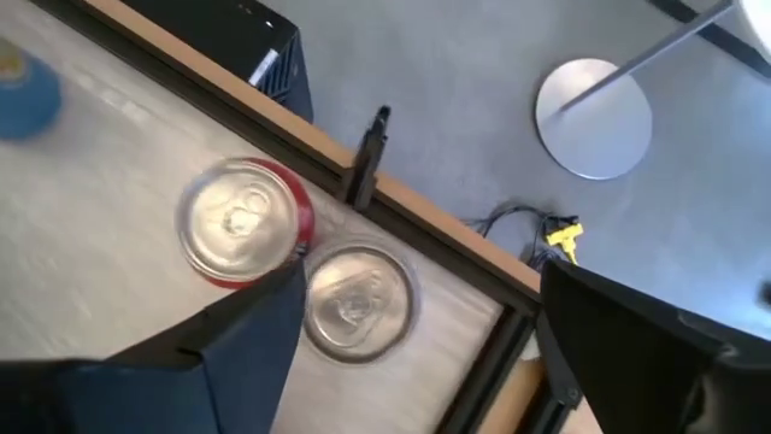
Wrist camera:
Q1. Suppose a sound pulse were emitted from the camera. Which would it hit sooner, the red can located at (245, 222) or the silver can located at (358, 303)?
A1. The red can

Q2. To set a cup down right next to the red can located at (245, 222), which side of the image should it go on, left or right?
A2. Left

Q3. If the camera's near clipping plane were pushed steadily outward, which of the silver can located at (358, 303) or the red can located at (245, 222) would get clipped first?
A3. The red can

